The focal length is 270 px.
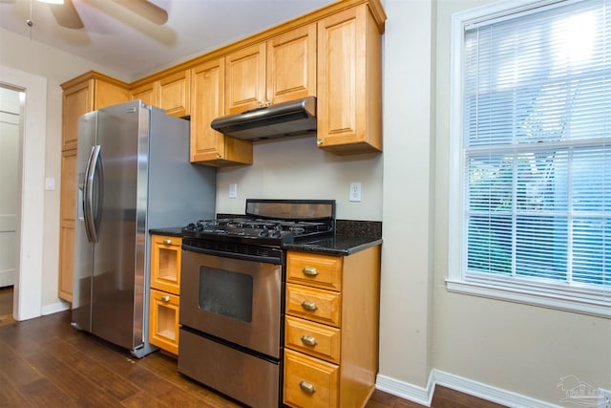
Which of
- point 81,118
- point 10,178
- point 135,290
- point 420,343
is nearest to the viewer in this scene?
point 420,343

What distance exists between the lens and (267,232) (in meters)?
1.54

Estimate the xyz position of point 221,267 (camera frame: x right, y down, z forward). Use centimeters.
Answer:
(-51, 38, 165)

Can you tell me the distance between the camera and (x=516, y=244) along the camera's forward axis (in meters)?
1.64

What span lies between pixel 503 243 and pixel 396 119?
997mm

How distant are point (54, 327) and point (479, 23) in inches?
162

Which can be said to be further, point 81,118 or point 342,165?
point 81,118

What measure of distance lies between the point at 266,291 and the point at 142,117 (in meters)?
1.59

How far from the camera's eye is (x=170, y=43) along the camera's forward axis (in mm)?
2752

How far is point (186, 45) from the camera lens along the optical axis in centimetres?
279

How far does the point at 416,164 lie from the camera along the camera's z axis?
5.41 feet

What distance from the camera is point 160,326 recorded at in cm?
205

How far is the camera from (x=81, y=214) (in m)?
2.34

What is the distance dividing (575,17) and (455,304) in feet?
5.77

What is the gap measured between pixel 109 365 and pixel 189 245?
1.04 meters

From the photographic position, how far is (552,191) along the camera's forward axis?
1.54 meters

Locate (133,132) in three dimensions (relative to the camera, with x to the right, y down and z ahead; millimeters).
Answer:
(-1279, -531, 2033)

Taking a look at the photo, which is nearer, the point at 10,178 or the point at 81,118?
the point at 81,118

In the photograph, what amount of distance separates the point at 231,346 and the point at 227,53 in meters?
2.12

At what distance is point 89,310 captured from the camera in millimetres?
2260

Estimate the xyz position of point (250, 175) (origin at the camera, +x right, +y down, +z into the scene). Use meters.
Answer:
(-0.51, -0.26, 2.53)

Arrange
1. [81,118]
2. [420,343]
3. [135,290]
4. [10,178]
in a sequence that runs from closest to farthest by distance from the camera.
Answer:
[420,343] → [135,290] → [81,118] → [10,178]

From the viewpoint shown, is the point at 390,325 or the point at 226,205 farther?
the point at 226,205
